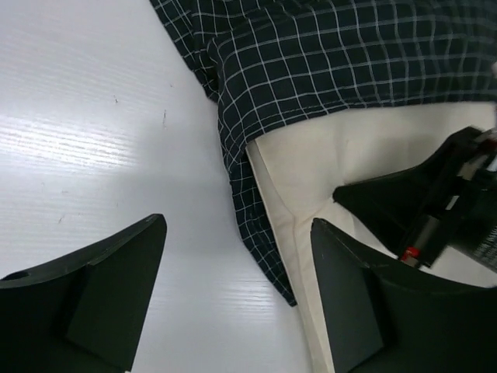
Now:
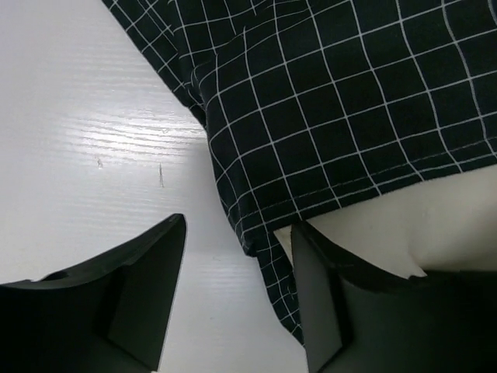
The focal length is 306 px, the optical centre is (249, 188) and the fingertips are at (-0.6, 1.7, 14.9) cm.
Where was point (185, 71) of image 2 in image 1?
[198, 44]
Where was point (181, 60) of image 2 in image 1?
[195, 36]
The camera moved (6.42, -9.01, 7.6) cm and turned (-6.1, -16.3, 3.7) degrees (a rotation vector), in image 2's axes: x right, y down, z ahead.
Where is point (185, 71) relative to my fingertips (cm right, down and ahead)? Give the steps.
In image 1: (198, 44)
Lens distortion: small
Corrected for the turn = (198, 44) rotated by (6.1, 16.3, -3.7) degrees = (275, 5)
Disparity in x = 275 - 185 = 90 px
Pixels from centre = 275 - 249 = 26 px
Depth = (focal length × move right - pixels from centre × move ahead) / disparity = (306 × 6.42 - 26 × 7.6) / 90 = (1964.52 - 197.6) / 90 = 1766.92 / 90 = 19.6 cm
Right of the camera = (x - centre x) × depth / focal length = (185 - 249) × 19.6 / 306 = -4.1 cm
Down from the camera = (y - centre y) × depth / focal length = (71 - 188) × 19.6 / 306 = -7.5 cm
Offset = (right, down, depth) - fingertips = (-4.1, -7.5, 19.6) - (-0.6, 1.7, 14.9) = (-3.5, -9.2, 4.7) cm
Between the fingers? no
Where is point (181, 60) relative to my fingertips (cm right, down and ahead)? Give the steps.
In image 1: (195, 36)
Lens distortion: small
Corrected for the turn = (195, 36) rotated by (6.1, 16.3, -3.7) degrees = (271, -3)
Disparity in x = 271 - 181 = 90 px
Pixels from centre = 271 - 249 = 22 px
Depth = (focal length × move right - pixels from centre × move ahead) / disparity = (306 × 6.42 - 22 × 7.6) / 90 = (1964.52 - 167.2) / 90 = 1797.32 / 90 = 20.0 cm
Right of the camera = (x - centre x) × depth / focal length = (181 - 249) × 20.0 / 306 = -4.4 cm
Down from the camera = (y - centre y) × depth / focal length = (60 - 188) × 20.0 / 306 = -8.4 cm
Offset = (right, down, depth) - fingertips = (-4.4, -8.4, 20.0) - (-0.6, 1.7, 14.9) = (-3.8, -10.1, 5.1) cm
Between the fingers? no
